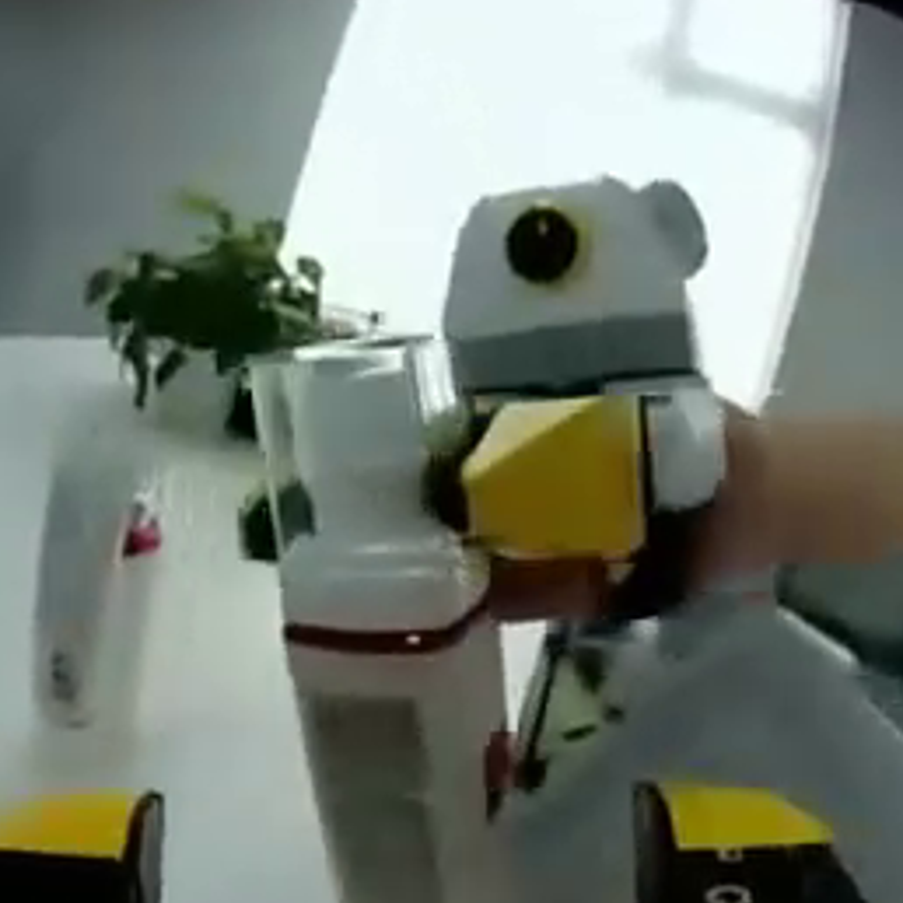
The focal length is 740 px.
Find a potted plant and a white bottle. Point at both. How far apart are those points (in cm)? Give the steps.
Potted plant: pixel (225, 302), depth ~ 103.1 cm
White bottle: pixel (390, 635), depth ~ 9.8 cm
Offset across the image ~ 33.9 cm
Depth offset = 103.1 - 9.8 = 93.3 cm
Total distance = sqrt(offset across the image**2 + depth offset**2) = sqrt(33.9**2 + 93.3**2) = 99.3 cm
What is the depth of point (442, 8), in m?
2.40
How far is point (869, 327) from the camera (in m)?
2.14
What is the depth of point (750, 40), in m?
2.15
